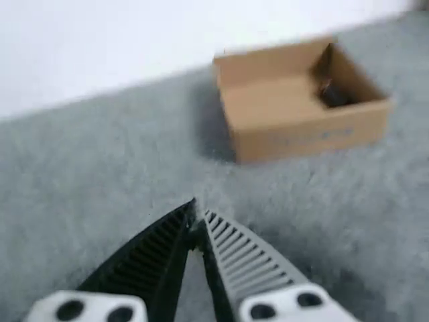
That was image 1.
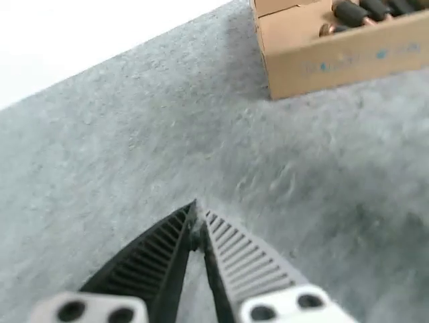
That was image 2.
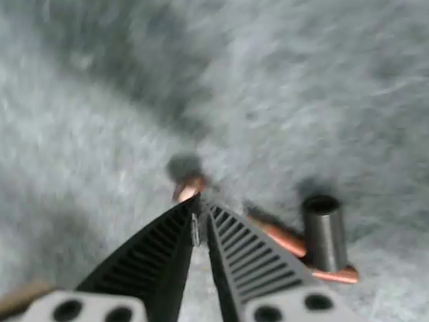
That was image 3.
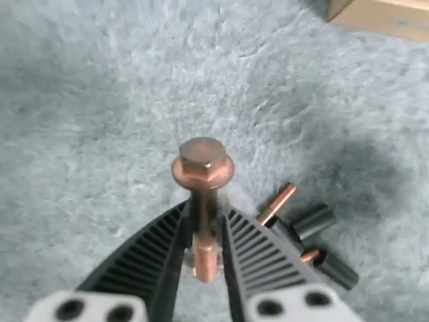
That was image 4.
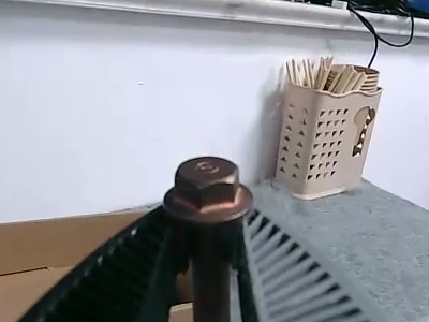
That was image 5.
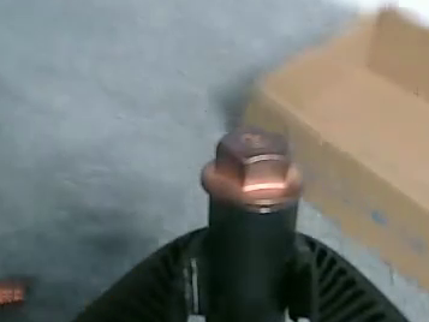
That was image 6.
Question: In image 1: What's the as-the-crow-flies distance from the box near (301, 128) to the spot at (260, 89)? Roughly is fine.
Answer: 13cm

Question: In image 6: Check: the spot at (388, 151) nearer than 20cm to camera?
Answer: Nope

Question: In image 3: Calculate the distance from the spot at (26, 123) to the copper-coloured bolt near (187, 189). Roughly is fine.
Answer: 8cm

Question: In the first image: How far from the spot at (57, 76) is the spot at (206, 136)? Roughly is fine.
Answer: 23cm

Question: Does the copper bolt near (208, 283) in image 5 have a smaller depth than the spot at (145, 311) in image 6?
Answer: Nope

